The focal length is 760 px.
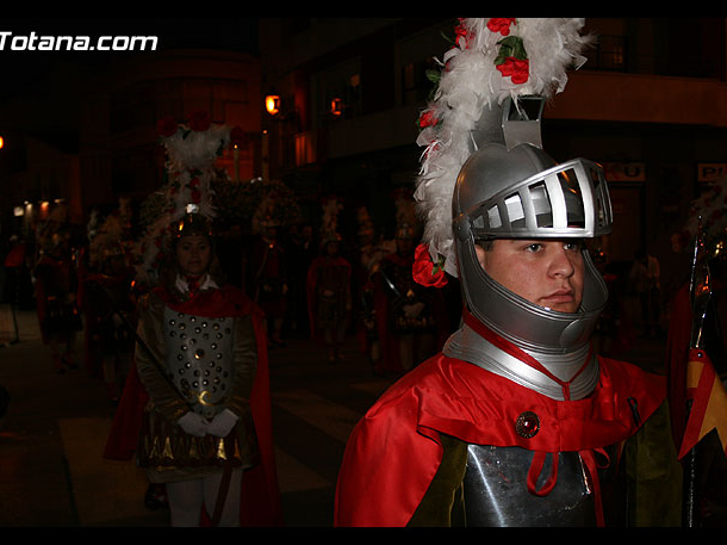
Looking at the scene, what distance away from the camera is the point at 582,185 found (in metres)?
2.13

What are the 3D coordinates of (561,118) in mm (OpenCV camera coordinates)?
(4415, -3421, 16840)

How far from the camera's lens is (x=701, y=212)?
623 cm

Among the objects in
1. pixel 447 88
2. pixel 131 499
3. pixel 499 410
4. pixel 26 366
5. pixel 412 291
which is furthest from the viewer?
pixel 26 366

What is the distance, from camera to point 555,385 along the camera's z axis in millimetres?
2167

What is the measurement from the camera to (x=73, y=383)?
10927 mm

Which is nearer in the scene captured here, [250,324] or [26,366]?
[250,324]

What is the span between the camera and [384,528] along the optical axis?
2060 millimetres

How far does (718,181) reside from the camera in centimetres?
674

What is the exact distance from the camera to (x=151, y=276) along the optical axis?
5.11 metres

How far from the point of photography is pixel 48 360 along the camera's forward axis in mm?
13257

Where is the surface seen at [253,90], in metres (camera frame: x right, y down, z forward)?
(-5.36, -8.87, 36.83)

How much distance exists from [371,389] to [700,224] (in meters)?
6.52

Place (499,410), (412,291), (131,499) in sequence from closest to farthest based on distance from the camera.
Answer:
(499,410)
(131,499)
(412,291)

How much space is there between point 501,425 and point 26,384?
34.1 feet

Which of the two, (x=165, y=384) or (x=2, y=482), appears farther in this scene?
(x=2, y=482)

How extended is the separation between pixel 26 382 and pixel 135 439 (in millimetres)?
7383

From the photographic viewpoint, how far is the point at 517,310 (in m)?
2.13

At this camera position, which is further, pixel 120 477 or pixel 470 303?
pixel 120 477

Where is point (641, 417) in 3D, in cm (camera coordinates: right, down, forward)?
(83, 43, 225)

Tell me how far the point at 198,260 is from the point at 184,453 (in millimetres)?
1092

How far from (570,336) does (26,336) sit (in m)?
17.2

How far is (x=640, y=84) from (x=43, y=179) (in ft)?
137
